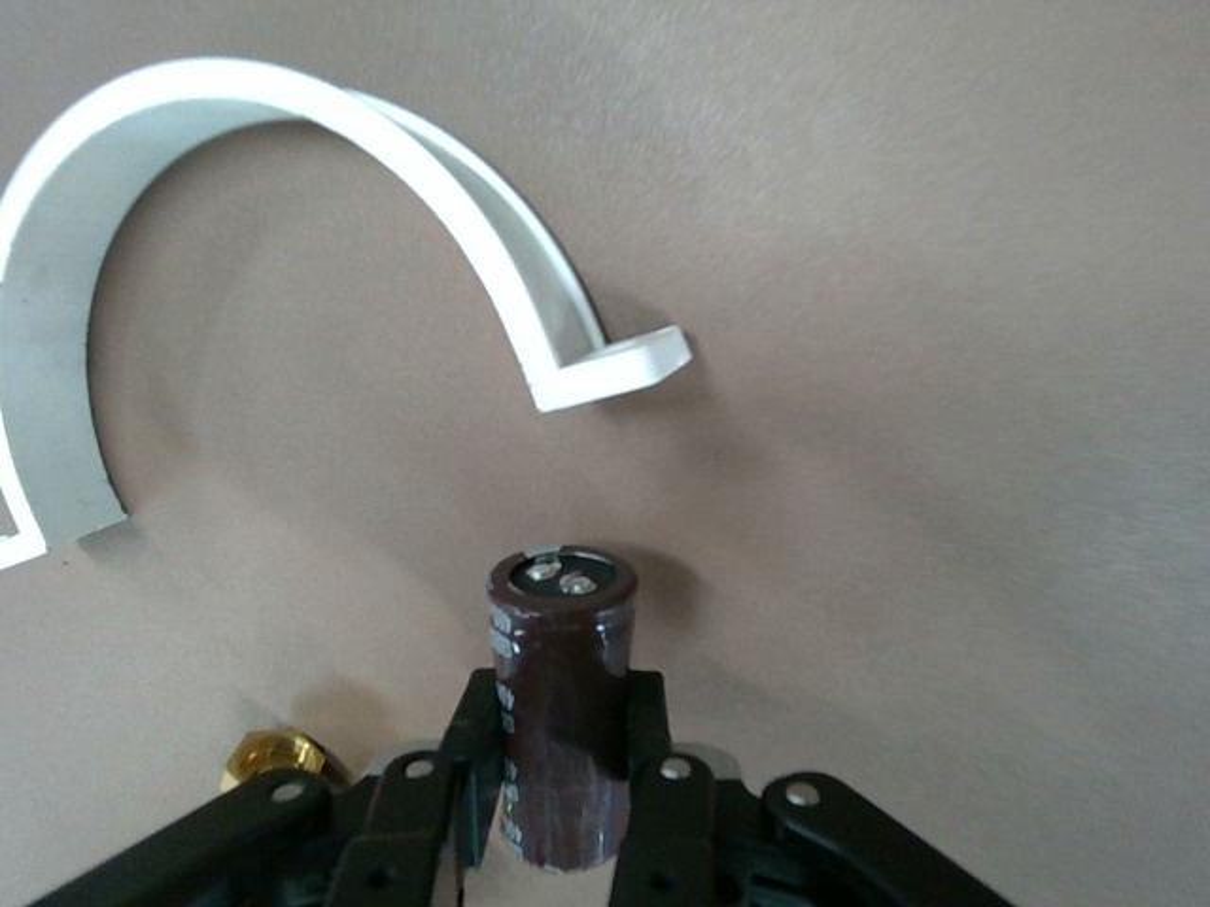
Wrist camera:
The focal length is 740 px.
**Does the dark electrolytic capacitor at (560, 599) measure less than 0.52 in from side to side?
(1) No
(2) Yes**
1

